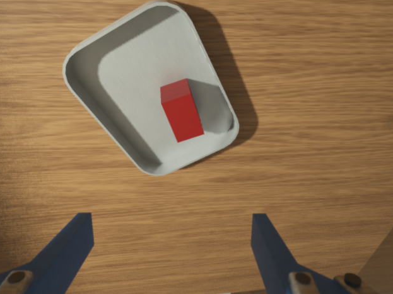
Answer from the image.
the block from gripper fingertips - 0.226 meters
